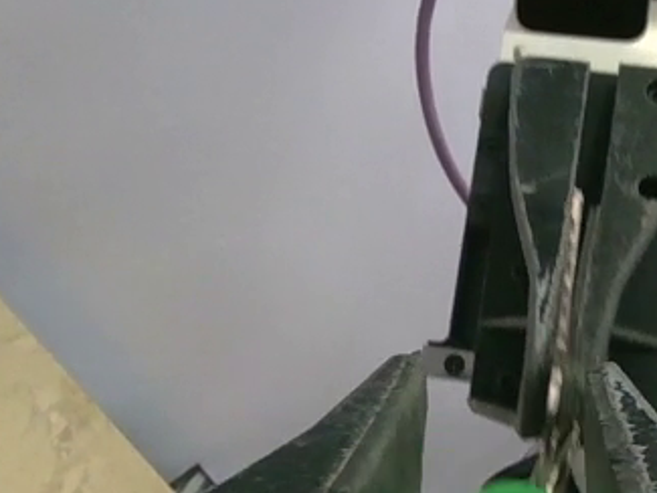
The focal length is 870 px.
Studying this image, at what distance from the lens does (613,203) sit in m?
0.21

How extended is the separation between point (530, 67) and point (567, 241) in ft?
0.20

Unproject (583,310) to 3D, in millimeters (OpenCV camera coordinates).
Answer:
(58, 15, 191)

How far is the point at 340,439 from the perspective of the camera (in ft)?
0.35

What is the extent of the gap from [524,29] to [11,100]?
2.216ft

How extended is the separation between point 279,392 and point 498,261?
2.133ft

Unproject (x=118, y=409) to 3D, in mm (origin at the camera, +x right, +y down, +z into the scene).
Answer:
(-193, 156, 911)

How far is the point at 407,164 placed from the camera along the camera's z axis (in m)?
0.78

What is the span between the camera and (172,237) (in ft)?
2.80

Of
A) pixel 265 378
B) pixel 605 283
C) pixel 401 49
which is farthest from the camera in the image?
pixel 265 378

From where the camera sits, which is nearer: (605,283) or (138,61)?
(605,283)

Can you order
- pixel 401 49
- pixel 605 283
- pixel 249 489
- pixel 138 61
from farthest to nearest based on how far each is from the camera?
1. pixel 138 61
2. pixel 401 49
3. pixel 605 283
4. pixel 249 489

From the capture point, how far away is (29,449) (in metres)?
0.79

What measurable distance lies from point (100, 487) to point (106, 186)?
0.26m

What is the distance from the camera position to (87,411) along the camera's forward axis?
0.86 m

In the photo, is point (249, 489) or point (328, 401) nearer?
point (249, 489)

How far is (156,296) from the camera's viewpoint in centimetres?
87.2

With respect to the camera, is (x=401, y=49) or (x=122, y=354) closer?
(x=401, y=49)

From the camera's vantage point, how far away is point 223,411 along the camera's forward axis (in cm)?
89.0

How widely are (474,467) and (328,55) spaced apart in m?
0.41

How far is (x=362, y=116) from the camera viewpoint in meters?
0.78

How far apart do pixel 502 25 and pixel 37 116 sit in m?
0.42

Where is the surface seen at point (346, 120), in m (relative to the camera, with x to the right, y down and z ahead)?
(0.019, -0.111, 0.784)
